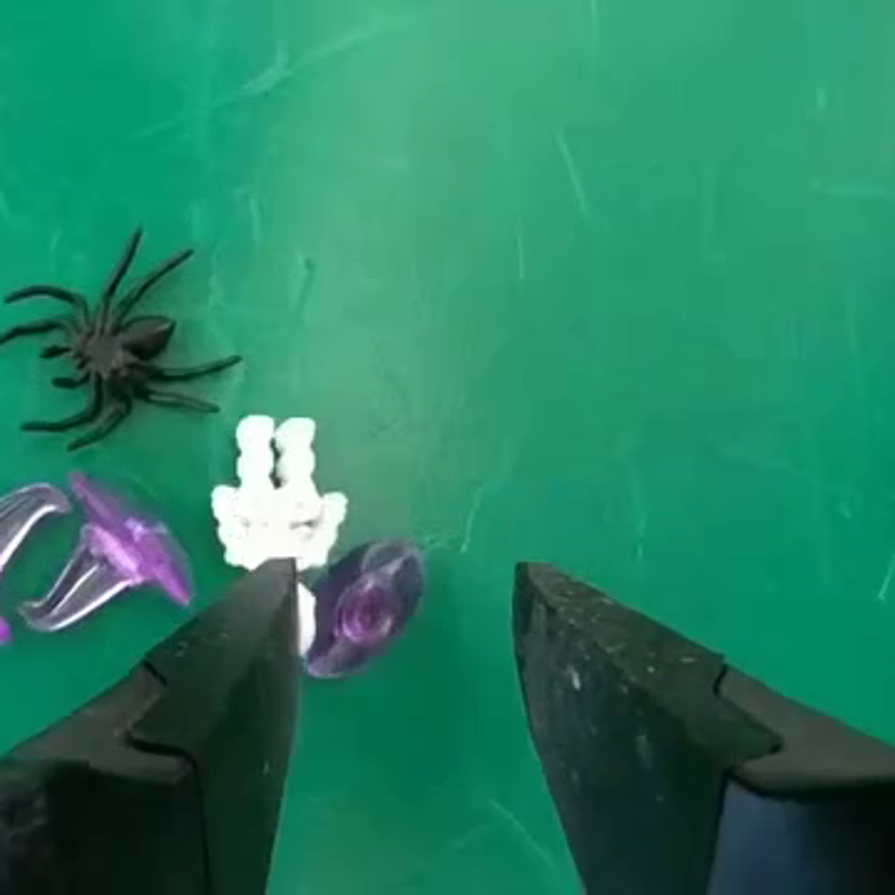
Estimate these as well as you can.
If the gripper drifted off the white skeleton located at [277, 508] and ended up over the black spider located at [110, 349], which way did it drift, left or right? Left
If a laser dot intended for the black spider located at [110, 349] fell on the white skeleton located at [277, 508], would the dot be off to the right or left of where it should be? Right
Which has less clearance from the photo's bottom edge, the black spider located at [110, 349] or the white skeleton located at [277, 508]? The white skeleton
